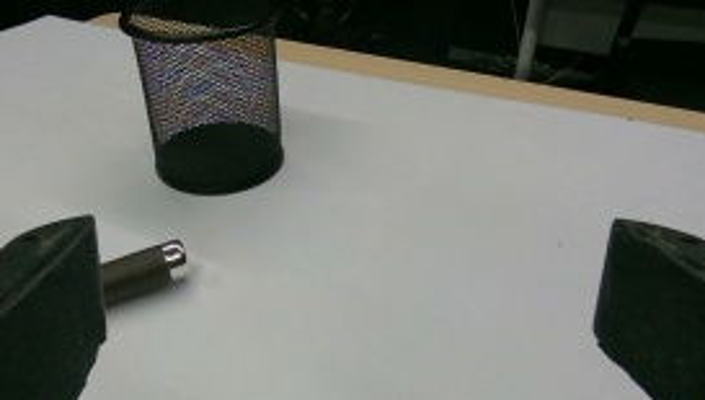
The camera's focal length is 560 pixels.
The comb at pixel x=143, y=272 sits 0.250 metres from the camera.
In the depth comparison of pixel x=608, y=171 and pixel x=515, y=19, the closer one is pixel x=608, y=171.
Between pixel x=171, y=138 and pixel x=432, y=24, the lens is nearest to pixel x=171, y=138.
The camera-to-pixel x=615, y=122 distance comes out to 0.412 metres.
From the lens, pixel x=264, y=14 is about 0.316 metres away.
